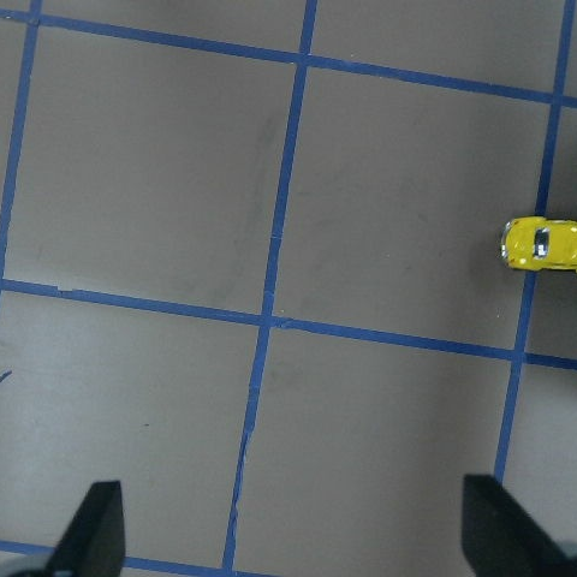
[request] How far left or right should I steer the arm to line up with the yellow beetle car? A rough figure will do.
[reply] right by 240 mm
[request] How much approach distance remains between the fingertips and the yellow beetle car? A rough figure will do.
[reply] 331 mm
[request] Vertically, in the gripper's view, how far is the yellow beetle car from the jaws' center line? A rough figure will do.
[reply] up by 67 mm
